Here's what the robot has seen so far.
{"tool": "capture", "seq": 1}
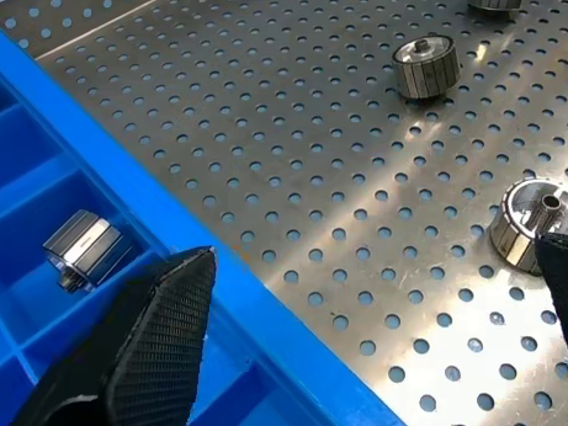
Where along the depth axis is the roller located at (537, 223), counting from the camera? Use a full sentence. The roller located at (537, 223) has a depth from the camera of 20.8 centimetres.
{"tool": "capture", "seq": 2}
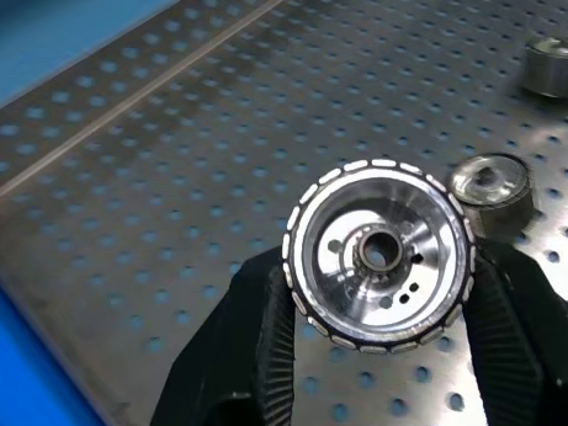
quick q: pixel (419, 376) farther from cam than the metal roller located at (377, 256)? yes
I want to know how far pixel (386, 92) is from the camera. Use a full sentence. The range from the camera to pixel (386, 92) is 28.1 centimetres.
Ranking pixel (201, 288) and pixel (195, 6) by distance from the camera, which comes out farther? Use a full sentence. As for pixel (201, 288) and pixel (195, 6), the farther away is pixel (195, 6).
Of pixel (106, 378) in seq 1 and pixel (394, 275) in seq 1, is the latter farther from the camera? yes
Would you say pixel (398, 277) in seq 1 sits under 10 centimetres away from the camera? no
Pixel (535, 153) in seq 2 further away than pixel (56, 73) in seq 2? no
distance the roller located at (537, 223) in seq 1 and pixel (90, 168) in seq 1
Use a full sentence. Measured point to point, the roller located at (537, 223) in seq 1 and pixel (90, 168) in seq 1 are 18.9 centimetres apart.
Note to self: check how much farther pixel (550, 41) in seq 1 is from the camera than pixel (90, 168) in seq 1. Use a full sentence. The range offset of pixel (550, 41) in seq 1 beyond pixel (90, 168) in seq 1 is 10.8 centimetres.
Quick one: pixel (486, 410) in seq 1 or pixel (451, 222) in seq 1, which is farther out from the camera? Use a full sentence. Depth comparison of pixel (451, 222) in seq 1 and pixel (486, 410) in seq 1: the farther is pixel (451, 222) in seq 1.
